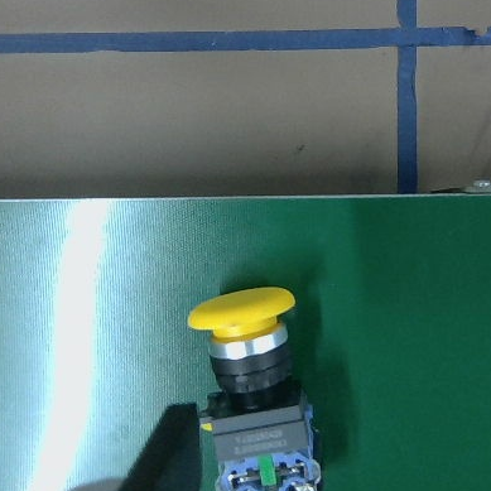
Fingertips to the yellow cap near column 240, row 316, what's the distance?
Answer:
6.9cm.
